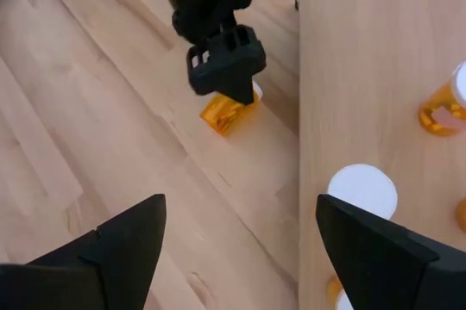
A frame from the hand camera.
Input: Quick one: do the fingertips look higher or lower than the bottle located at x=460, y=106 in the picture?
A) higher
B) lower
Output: B
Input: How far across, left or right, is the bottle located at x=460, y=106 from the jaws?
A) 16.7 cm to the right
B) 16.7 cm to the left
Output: A
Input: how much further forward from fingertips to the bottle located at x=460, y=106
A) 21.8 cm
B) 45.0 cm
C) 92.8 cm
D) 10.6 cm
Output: D
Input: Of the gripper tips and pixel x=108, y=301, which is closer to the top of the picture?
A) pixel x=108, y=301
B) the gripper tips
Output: B
